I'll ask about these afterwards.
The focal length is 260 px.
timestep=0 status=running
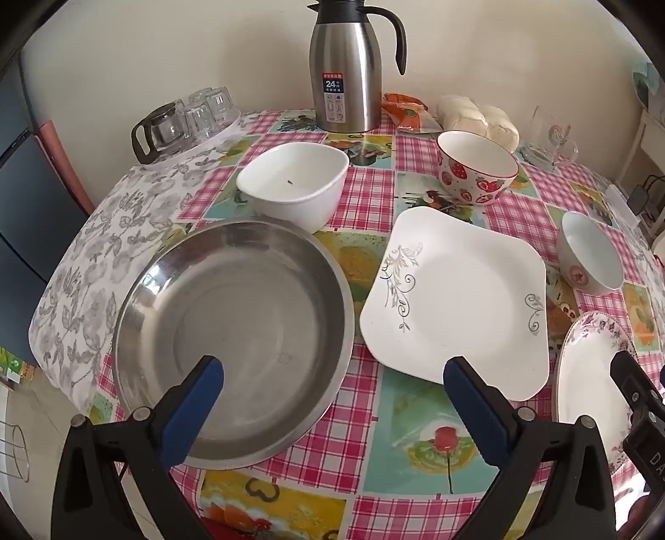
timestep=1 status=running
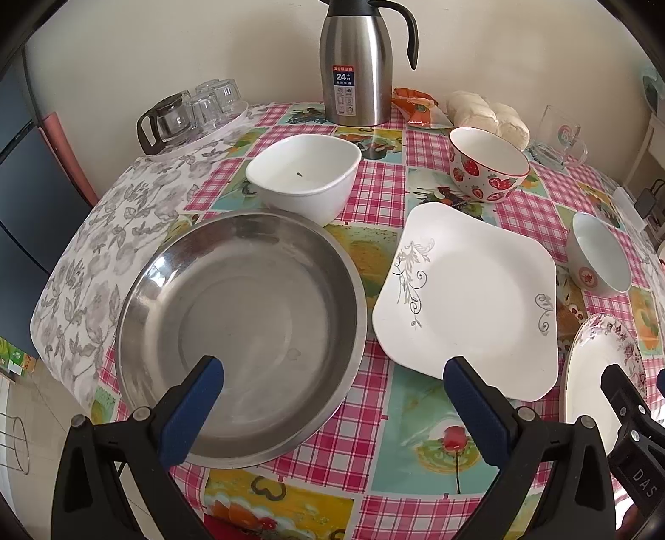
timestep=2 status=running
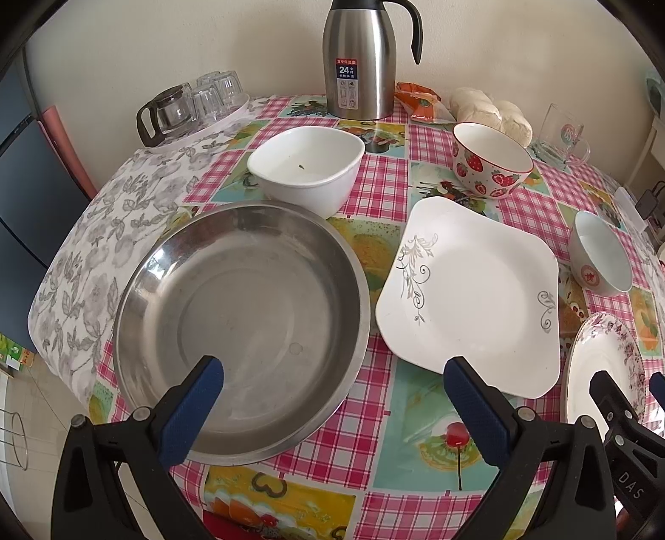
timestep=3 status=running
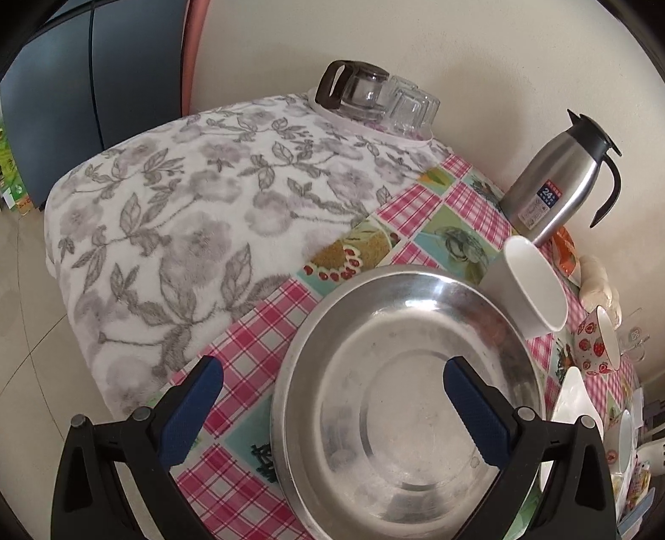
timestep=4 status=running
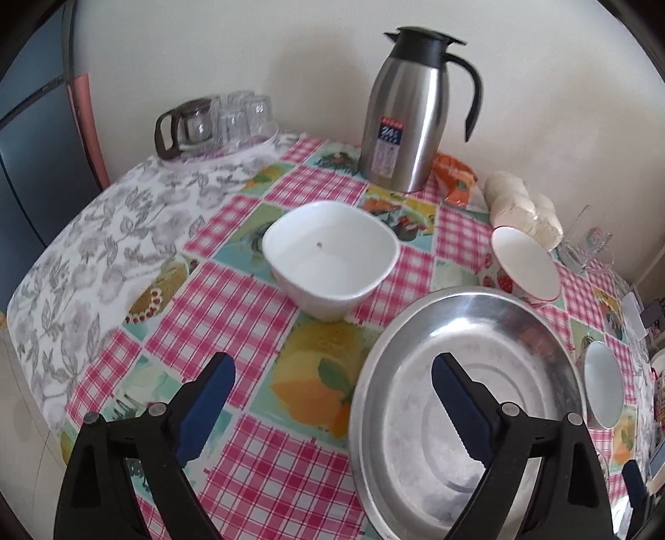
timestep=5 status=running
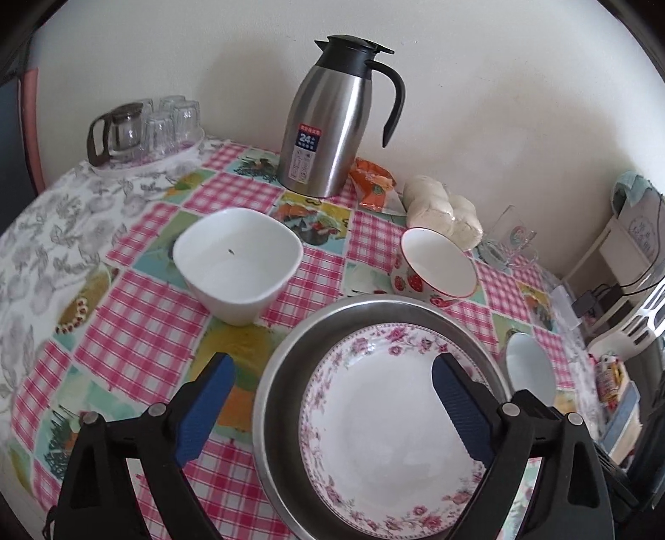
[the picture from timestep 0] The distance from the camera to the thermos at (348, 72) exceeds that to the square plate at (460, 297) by 12cm.
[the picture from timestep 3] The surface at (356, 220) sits 26cm from the camera.
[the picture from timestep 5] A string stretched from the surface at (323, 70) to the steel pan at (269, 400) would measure 40cm.
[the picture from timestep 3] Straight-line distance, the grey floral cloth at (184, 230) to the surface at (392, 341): 20cm.
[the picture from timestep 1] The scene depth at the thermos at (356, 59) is 31cm.
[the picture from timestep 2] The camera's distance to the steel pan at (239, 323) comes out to 21cm.
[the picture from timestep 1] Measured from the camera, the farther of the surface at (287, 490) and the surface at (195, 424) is the surface at (287, 490).
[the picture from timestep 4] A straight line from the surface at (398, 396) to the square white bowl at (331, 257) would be 17cm long.
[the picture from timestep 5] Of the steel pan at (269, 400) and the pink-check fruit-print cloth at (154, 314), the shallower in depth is the steel pan.
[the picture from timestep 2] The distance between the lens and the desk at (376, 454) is 15cm.
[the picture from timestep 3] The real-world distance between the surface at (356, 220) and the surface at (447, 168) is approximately 28cm.
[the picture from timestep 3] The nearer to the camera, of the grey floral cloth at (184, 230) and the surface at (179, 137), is the grey floral cloth at (184, 230).
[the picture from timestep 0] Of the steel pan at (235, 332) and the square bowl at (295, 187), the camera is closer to the steel pan.
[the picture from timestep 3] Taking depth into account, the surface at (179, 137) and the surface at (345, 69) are 30cm apart.
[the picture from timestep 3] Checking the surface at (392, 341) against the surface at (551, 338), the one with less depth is the surface at (392, 341).
